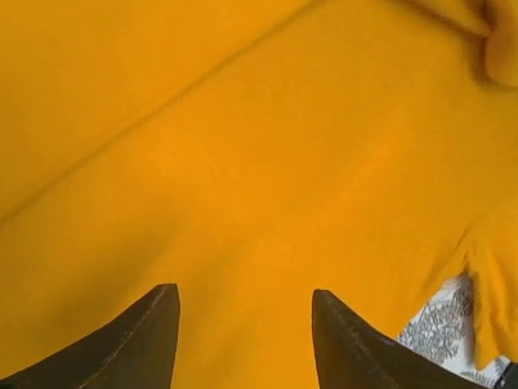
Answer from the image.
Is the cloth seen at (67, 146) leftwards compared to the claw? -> yes
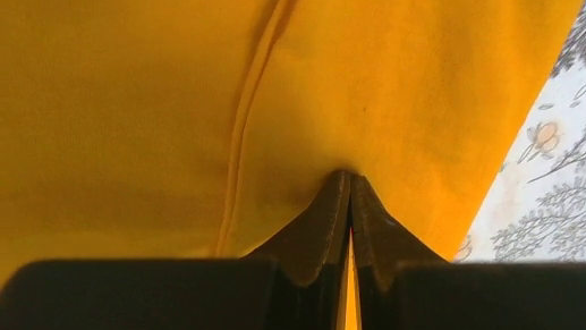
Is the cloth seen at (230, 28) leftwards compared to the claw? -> yes
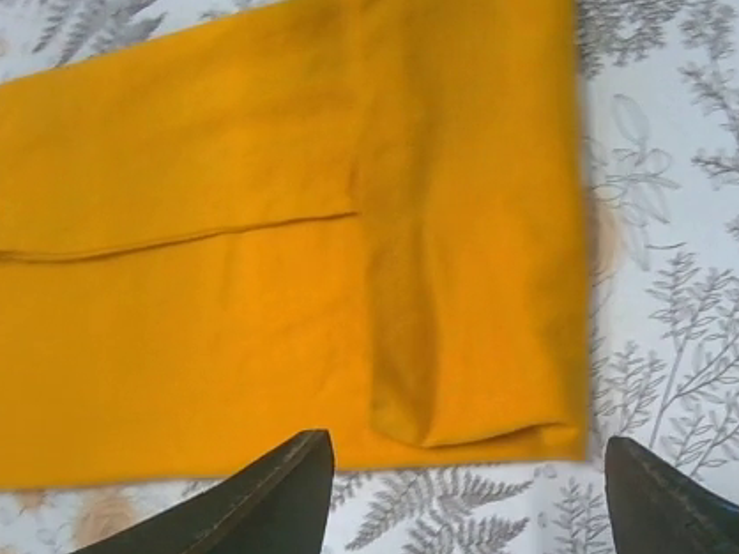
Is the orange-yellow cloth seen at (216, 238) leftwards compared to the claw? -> yes
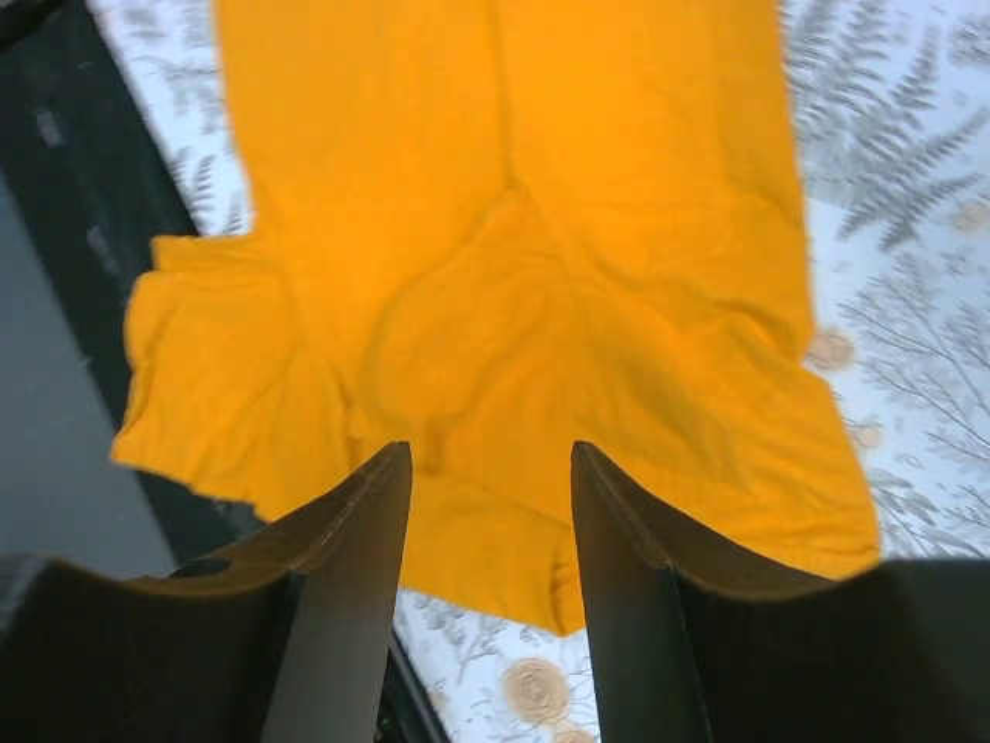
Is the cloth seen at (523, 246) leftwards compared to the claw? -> no
